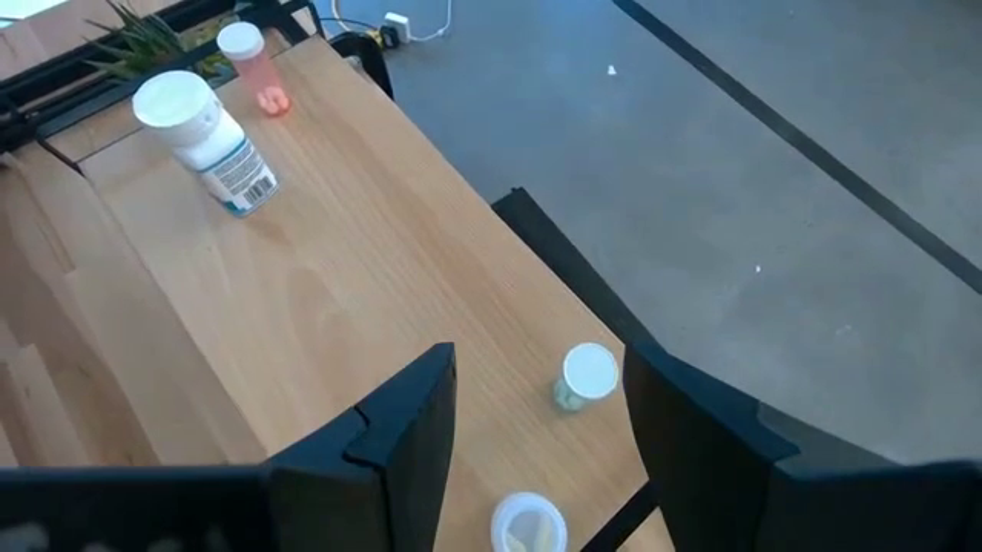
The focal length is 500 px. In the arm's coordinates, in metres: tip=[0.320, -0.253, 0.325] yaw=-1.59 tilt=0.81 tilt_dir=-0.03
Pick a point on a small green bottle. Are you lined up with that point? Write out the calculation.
Small green bottle: at (583, 376)
Where the gripper would land if lowered straight down: (515, 456)
Offset right in the picture ≈ 0.029 m
Offset up in the picture ≈ 0.029 m
Picture right, in the arm's axes = (cos(yaw), sin(yaw)) = (cos(-1.59), sin(-1.59)) = (-0.019, -1.000)
Picture up, in the arm's axes = (-sin(yaw), cos(yaw)) = (1.000, -0.019)
Move = offset right · picture right + offset up · picture up = 0.029 · (-0.019, -1.000) + 0.029 · (1.000, -0.019) = (0.028, -0.030) m
Goal = tip + move = (0.320, -0.253) + (0.028, -0.030) = (0.348, -0.283) m
Distance to move = √(0.028² + (-0.030)²) = 0.041 m
Lined up (within 0.02 m)? 0.041 ≥ 0.02, so no
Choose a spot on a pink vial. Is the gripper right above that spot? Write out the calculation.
Pink vial: at (247, 54)
Where the gripper would land if lowered straight down: (515, 456)
Offset right in the picture ≈ -0.170 m
Offset up in the picture ≈ 0.232 m
Picture right, in the arm's axes = (cos(yaw), sin(yaw)) = (cos(-1.59), sin(-1.59)) = (-0.019, -1.000)
Picture up, in the arm's axes = (-sin(yaw), cos(yaw)) = (1.000, -0.019)
Move = offset right · picture right + offset up · picture up = -0.170 · (-0.019, -1.000) + 0.232 · (1.000, -0.019) = (0.235, 0.166) m
Goal = tip + move = (0.320, -0.253) + (0.235, 0.166) = (0.555, -0.087) m
Distance to move = √(0.235² + 0.166²) = 0.288 m
Lined up (within 0.02 m)? 0.288 ≥ 0.02, so no
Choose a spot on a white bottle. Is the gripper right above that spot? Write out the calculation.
White bottle: at (201, 129)
Where the gripper would land if lowered straight down: (515, 456)
Offset right in the picture ≈ -0.173 m
Offset up in the picture ≈ 0.158 m
Picture right, in the arm's axes = (cos(yaw), sin(yaw)) = (cos(-1.59), sin(-1.59)) = (-0.019, -1.000)
Picture up, in the arm's axes = (-sin(yaw), cos(yaw)) = (1.000, -0.019)
Move = offset right · picture right + offset up · picture up = -0.173 · (-0.019, -1.000) + 0.158 · (1.000, -0.019) = (0.161, 0.170) m
Goal = tip + move = (0.320, -0.253) + (0.161, 0.170) = (0.481, -0.083) m
Distance to move = √(0.161² + 0.170²) = 0.234 m
Lined up (within 0.02 m)? 0.234 ≥ 0.02, so no
